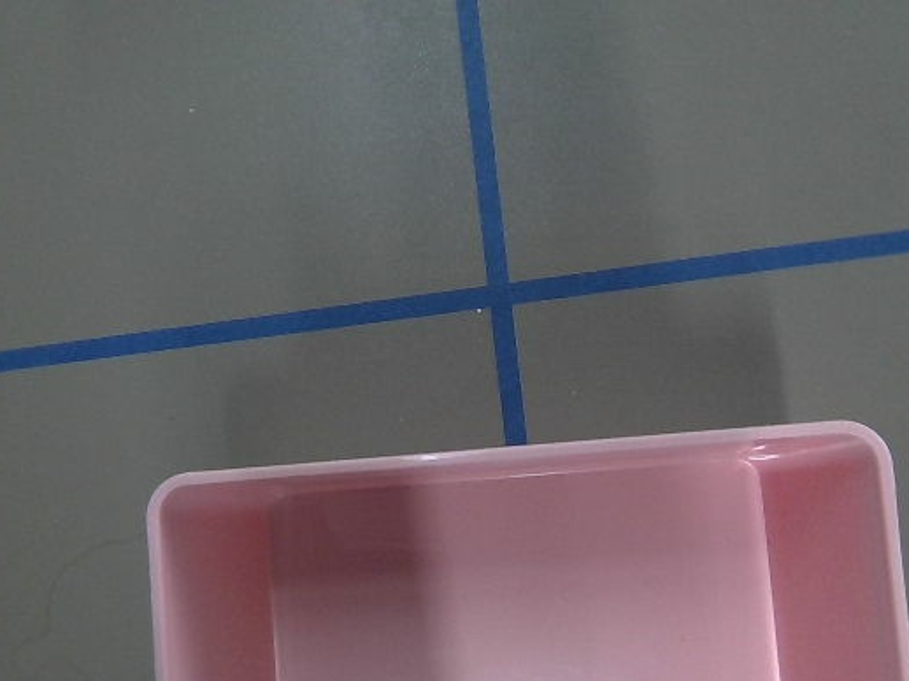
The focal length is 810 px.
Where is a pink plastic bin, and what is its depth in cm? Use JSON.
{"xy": [622, 639], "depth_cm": 35.8}
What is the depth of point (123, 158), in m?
0.397
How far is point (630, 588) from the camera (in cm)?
35.9
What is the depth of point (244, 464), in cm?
38.4
